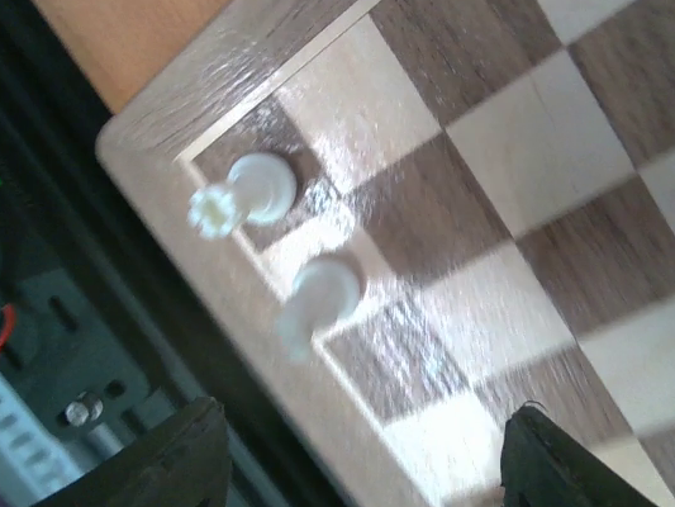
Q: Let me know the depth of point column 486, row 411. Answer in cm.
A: approx. 13.2 centimeters
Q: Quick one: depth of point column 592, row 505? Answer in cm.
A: approx. 5.6 centimeters
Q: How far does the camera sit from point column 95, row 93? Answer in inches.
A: approx. 7.6 inches
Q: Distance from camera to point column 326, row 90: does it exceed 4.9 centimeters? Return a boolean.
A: true
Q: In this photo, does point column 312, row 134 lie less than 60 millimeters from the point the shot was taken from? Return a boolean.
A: false
